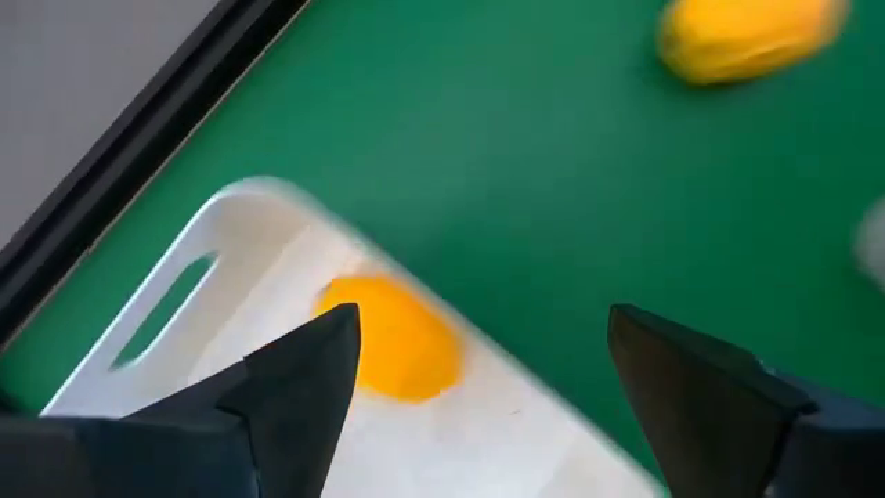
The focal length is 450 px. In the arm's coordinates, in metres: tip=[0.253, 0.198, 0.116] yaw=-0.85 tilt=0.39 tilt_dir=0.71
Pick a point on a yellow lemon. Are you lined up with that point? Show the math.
Yellow lemon: pixel (392, 336)
Where the gripper would land: (466, 300)
Error right in the image ≈ -0.032 m
Error up in the image ≈ -0.011 m
Image right, in the arm's axes = (cos(yaw), sin(yaw)) = (cos(-0.85), sin(-0.85)) = (0.660, -0.751)
Image up, in the arm's axes = (-sin(yaw), cos(yaw)) = (0.751, 0.660)
Move = error right × image right + error up × image up = -0.032 × (0.660, -0.751) + (-0.011) × (0.751, 0.660) = (-0.029, 0.017) m
Target = tip + move = (0.253, 0.198) + (-0.029, 0.017) = (0.224, 0.215) m
Distance to move = √((-0.029)² + 0.017²) = 0.034 m
Lined up (within 0.02 m)? 0.034 ≥ 0.02, so no
